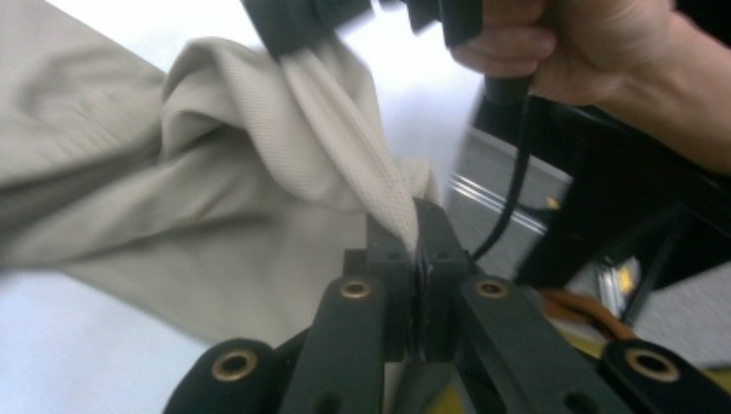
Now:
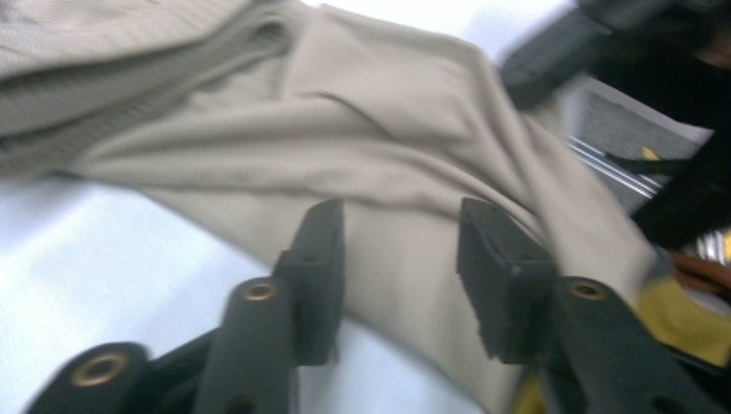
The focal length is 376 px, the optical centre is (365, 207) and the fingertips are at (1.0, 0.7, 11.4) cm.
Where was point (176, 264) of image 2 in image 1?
[98, 333]
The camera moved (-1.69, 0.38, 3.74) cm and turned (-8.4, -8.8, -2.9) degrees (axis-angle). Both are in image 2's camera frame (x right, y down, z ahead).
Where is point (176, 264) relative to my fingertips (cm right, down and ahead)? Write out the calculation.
Same point in image 1: (98, 333)
Lens distortion: small
Corrected for the turn = (98, 333) rotated by (8.4, 8.8, 2.9) degrees = (180, 255)
Shift in y = 255 − 264 = -9 px, too small to triangulate
Depth by eye ≈ 10.1 cm
Right of the camera = (x − centre x) × depth / focal length = (176 − 365) × 10.1 / 376 = -5.1 cm
Down from the camera = (y − centre y) × depth / focal length = (264 − 207) × 10.1 / 376 = 1.5 cm
Offset = (right, down, depth) − fingertips = (-5.1, 1.5, 10.1) − (1.0, 0.7, 11.4) = (-6.1, 0.8, -1.3) cm
Between the fingers? no
